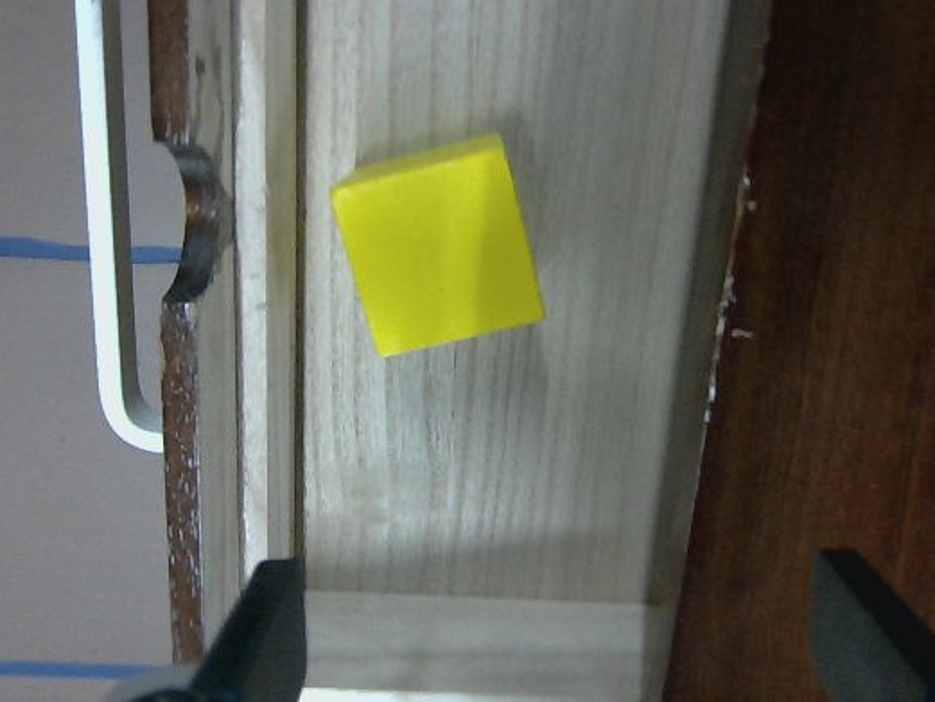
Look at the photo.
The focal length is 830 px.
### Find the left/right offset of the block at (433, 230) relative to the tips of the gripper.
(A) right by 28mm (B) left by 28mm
(B)

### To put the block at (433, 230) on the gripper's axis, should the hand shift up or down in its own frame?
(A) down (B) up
(B)

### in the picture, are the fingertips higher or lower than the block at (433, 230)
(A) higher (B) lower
(B)

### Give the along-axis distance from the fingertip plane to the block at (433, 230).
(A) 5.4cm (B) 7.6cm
(B)

